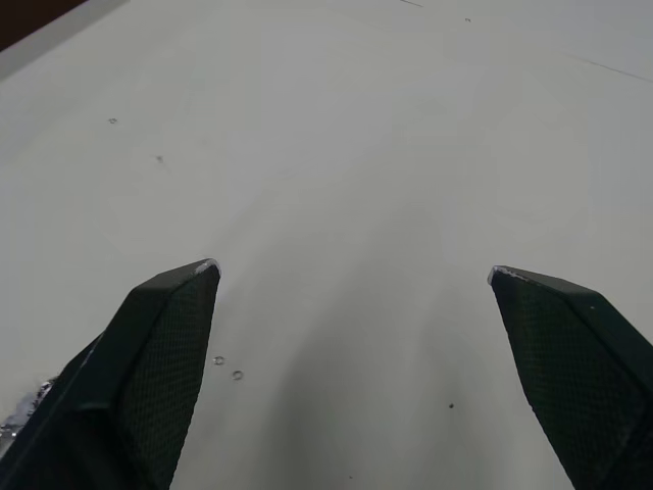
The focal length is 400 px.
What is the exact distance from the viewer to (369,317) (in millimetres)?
132

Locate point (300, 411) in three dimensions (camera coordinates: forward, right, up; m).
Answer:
(0.117, -0.008, -0.049)

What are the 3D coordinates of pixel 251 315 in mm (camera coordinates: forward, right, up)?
(131, -25, -23)

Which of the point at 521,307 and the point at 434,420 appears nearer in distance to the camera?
the point at 521,307

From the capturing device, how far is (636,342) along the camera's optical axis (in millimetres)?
63

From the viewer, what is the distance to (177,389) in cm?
7.3

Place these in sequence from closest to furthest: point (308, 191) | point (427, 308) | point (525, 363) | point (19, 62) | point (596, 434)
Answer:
point (596, 434) → point (525, 363) → point (427, 308) → point (308, 191) → point (19, 62)

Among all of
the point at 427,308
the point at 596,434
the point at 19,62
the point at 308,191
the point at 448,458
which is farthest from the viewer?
the point at 19,62

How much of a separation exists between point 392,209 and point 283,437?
88 millimetres

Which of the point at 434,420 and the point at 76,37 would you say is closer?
the point at 434,420

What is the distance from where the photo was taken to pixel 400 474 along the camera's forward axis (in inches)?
4.25

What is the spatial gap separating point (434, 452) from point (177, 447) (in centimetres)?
7.1

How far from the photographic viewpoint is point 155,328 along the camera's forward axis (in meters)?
0.064

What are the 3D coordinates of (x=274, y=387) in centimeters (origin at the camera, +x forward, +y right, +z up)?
(12.0, -1.6, -4.3)

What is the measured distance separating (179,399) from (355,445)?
59mm

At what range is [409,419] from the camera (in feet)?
0.378

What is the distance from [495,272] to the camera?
3.98 inches

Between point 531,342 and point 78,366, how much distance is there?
8.4 cm

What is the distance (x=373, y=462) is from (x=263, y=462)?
30 mm

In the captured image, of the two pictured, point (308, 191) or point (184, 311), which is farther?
point (308, 191)

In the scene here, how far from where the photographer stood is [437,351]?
0.125 m

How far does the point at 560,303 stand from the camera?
0.074 metres

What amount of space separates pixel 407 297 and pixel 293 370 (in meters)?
0.045
